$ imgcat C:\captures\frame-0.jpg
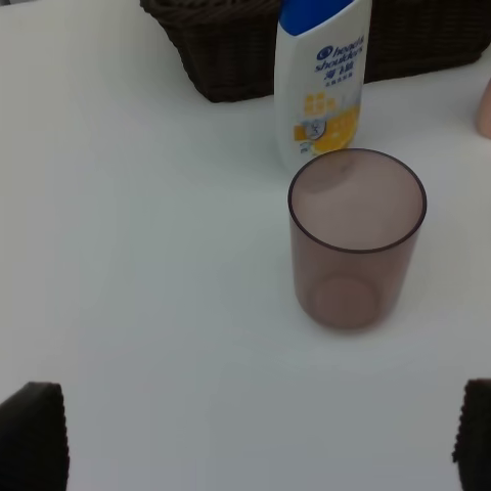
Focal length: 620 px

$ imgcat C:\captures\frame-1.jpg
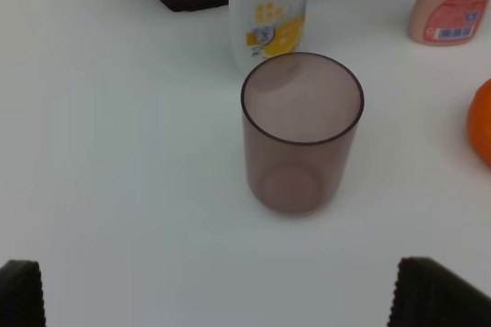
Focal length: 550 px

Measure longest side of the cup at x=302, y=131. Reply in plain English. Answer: From one end to the other, the cup at x=302, y=131 is roughly 11.0 cm.
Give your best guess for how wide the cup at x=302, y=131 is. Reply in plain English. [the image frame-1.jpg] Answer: The cup at x=302, y=131 has a width of 6.7 cm.
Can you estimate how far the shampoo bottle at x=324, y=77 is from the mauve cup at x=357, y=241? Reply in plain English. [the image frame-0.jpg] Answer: Straight-line distance, the mauve cup at x=357, y=241 to the shampoo bottle at x=324, y=77: 9.8 cm.
